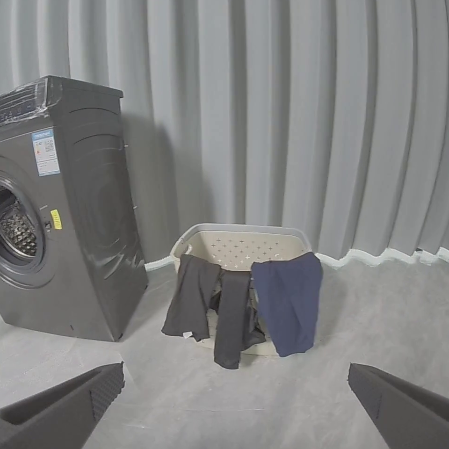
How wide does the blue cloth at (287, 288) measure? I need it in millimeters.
Approx. 153 millimeters
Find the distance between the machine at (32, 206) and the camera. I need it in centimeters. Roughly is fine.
Approx. 56 centimeters
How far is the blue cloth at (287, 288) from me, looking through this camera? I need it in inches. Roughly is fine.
Approx. 22 inches
